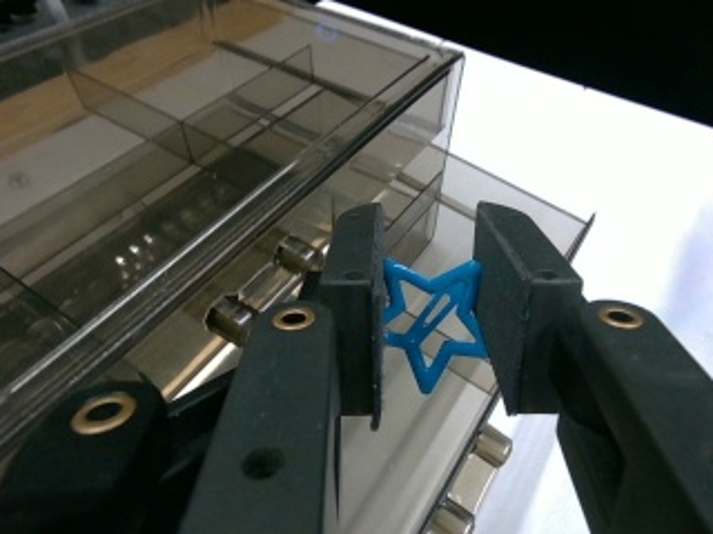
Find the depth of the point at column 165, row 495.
Roughly 6.5 cm
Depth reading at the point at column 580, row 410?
Roughly 7.5 cm
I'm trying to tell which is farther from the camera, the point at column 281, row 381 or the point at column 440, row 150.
The point at column 440, row 150
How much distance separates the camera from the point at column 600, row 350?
Roughly 6.6 cm
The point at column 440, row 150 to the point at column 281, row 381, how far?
Roughly 16.4 cm
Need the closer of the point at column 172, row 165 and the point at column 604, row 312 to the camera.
The point at column 604, row 312
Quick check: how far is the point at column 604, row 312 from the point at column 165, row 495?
Roughly 6.9 cm
